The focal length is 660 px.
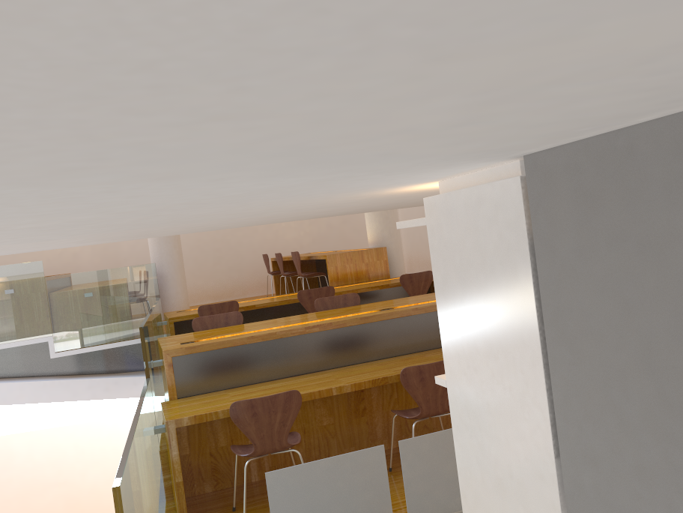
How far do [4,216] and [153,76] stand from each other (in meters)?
0.68

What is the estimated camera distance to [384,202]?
6.32 feet

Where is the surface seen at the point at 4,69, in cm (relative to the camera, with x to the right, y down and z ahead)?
(-14, -8, 27)

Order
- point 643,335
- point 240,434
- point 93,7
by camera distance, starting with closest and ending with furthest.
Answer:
point 93,7 < point 643,335 < point 240,434

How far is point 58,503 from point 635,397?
11086 mm

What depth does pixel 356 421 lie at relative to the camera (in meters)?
4.46

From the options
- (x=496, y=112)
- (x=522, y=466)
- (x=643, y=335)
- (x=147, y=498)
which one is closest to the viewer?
(x=496, y=112)

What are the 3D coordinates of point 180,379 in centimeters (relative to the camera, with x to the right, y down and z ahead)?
(-101, 77, 416)

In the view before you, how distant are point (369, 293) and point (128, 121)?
7483mm

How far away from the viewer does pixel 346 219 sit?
1168 centimetres

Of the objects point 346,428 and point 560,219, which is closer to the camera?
point 560,219

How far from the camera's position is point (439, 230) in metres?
1.27

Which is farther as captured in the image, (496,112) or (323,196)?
(323,196)

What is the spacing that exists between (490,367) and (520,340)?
118mm

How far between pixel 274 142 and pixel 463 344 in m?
0.79

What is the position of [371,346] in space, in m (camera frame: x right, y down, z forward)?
(0.21, 0.62, 4.56)

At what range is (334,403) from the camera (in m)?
4.42

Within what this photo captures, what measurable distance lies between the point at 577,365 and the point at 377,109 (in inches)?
23.6

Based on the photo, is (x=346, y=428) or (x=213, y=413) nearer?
(x=213, y=413)

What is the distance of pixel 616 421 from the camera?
857 mm

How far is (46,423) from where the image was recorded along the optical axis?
10285 millimetres

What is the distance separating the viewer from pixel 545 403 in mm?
1009

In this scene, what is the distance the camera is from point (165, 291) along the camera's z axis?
891 cm
